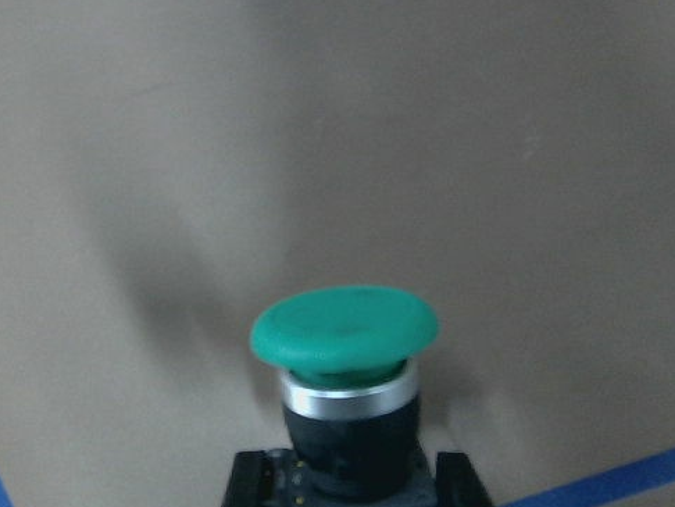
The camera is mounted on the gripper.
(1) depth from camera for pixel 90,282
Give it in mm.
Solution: Maybe 186 mm.
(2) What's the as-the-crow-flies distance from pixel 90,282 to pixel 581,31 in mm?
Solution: It comes to 154 mm.
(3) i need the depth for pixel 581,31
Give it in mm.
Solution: The camera is 175 mm from pixel 581,31.
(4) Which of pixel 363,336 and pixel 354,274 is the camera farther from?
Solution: Pixel 354,274 is farther.
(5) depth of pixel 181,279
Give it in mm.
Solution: It's roughly 186 mm from the lens.
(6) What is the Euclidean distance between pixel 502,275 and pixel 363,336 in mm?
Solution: I get 65 mm.
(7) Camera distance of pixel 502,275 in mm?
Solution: I'd estimate 185 mm.
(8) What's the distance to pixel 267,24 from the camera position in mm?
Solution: Roughly 174 mm from the viewpoint.
